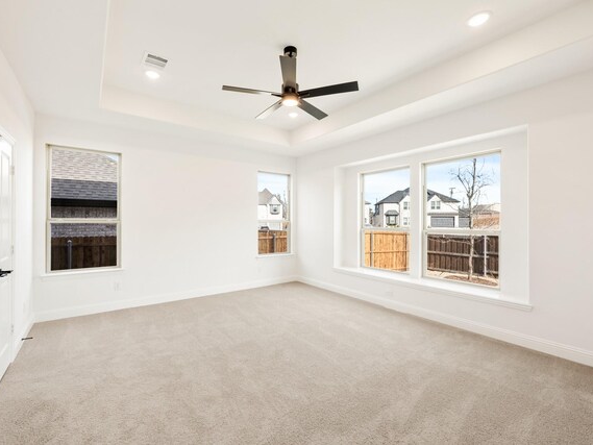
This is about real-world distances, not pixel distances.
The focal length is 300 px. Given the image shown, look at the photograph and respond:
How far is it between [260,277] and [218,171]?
2214 mm

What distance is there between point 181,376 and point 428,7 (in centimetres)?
367

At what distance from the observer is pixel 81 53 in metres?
2.56

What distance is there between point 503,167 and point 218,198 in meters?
4.29

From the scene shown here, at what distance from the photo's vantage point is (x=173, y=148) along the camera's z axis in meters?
4.96

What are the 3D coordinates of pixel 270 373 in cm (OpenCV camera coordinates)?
(-23, 133, 268)

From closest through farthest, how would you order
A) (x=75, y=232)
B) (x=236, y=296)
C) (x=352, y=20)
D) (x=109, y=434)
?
(x=109, y=434)
(x=352, y=20)
(x=75, y=232)
(x=236, y=296)

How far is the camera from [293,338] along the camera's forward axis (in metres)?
3.48

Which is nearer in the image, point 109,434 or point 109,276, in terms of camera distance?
point 109,434

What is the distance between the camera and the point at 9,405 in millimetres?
2133

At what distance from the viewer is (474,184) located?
404 centimetres

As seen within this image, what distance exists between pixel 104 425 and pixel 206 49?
10.7 ft

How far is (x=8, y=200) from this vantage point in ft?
9.07

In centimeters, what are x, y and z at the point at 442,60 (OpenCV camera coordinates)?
(154, -171, 325)

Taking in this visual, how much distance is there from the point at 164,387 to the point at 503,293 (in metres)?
3.80

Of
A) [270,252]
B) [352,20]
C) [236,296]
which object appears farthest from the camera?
[270,252]

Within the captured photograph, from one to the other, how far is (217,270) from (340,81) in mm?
3695

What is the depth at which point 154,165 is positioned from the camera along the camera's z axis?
15.7 ft

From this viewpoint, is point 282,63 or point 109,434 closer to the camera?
point 109,434

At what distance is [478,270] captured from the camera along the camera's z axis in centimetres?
402

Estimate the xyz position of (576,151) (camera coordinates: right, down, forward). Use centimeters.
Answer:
(266, -67, 296)

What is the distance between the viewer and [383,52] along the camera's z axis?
10.2ft

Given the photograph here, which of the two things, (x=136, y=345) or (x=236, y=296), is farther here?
(x=236, y=296)
